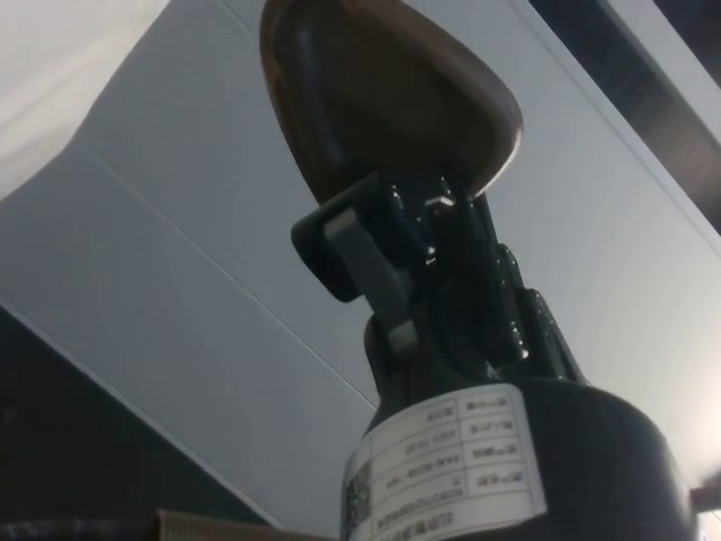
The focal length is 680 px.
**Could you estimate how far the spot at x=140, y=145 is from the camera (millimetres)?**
around 1370 millimetres

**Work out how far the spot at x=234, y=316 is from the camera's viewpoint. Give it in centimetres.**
around 151.1 centimetres

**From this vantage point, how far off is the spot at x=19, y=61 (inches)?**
around 20.2 inches

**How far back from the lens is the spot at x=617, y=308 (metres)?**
around 1.485 metres

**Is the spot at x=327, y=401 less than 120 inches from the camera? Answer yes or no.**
yes

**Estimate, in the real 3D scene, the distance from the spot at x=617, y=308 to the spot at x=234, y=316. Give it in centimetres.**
around 83.3 centimetres

